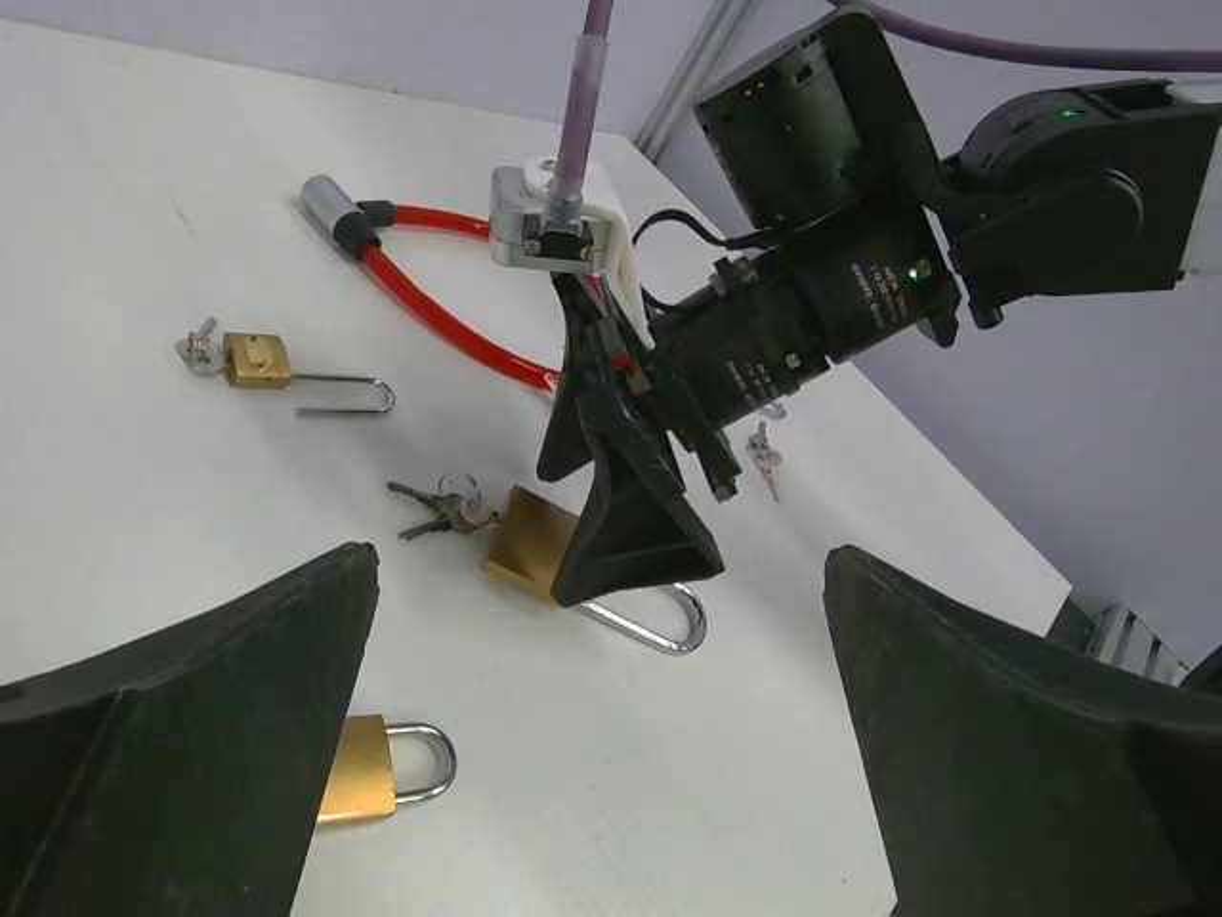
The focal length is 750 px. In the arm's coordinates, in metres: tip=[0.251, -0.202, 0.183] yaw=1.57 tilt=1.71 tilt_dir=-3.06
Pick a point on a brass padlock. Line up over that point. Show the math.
Brass padlock: pixel (358, 793)
Spot straight below the gripper: (352, 864)
Error right in the picture ≈ -0.006 m
Error up in the picture ≈ 0.018 m
Picture right, in the arm's axes = (cos(yaw), sin(yaw)) = (cos(1.57), sin(1.57)) = (0.001, 1.000)
Picture up, in the arm's axes = (-sin(yaw), cos(yaw)) = (-1.000, 0.001)
Move = error right × picture right + error up × picture up = -0.006 × (0.001, 1.000) + 0.018 × (-1.000, 0.001) = (-0.018, -0.006) m
New position = tip + move = (0.251, -0.202) + (-0.018, -0.006) = (0.233, -0.208) m
Distance to move = √((-0.018)² + (-0.006)²) = 0.019 m
Already lined up (within 0.02 m)? 0.019 < 0.02, so yes
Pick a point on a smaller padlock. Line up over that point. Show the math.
Smaller padlock: pixel (256, 358)
Spot straight below the gripper: (352, 864)
Error right in the picture ≈ -0.108 m
Error up in the picture ≈ 0.209 m
Picture right, in the arm's axes = (cos(yaw), sin(yaw)) = (cos(1.57), sin(1.57)) = (0.001, 1.000)
Picture up, in the arm's axes = (-sin(yaw), cos(yaw)) = (-1.000, 0.001)
Move = error right × picture right + error up × picture up = -0.108 × (0.001, 1.000) + 0.209 × (-1.000, 0.001) = (-0.209, -0.108) m
New position = tip + move = (0.251, -0.202) + (-0.209, -0.108) = (0.042, -0.310) m
Distance to move = √((-0.209)² + (-0.108)²) = 0.235 m
Already lined up (within 0.02 m)? 0.235 ≥ 0.02, so no
